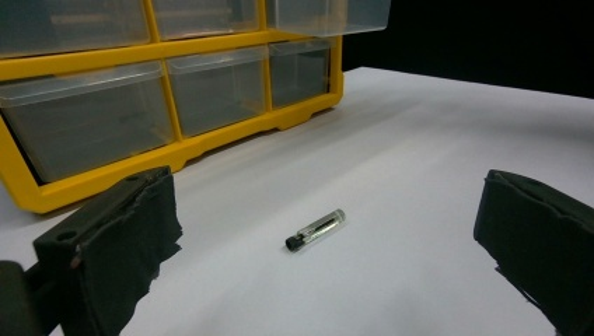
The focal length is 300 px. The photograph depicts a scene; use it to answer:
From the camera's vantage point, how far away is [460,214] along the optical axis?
237mm

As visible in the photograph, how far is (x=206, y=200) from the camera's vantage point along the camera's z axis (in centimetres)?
26.0

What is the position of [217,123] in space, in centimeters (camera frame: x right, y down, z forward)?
(-8.7, -4.9, 33.9)

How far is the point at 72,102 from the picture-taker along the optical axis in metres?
0.236

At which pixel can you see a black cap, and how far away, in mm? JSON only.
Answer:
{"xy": [294, 242], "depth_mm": 204}

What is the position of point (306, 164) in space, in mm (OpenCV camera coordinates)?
(11, -3, 313)

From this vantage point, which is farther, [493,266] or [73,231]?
[493,266]

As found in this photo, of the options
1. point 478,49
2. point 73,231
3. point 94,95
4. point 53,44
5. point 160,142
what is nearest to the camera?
point 73,231

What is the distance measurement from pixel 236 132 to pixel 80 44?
0.162m

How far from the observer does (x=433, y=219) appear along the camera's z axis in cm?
23.3

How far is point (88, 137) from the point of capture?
254 millimetres

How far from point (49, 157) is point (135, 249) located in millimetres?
228

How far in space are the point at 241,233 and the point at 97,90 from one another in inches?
6.34

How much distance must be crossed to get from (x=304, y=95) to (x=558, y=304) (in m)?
0.380

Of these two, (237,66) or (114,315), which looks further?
(237,66)

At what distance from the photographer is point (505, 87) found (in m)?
0.555

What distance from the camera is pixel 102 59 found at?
237 mm

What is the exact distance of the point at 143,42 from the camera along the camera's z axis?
0.258m
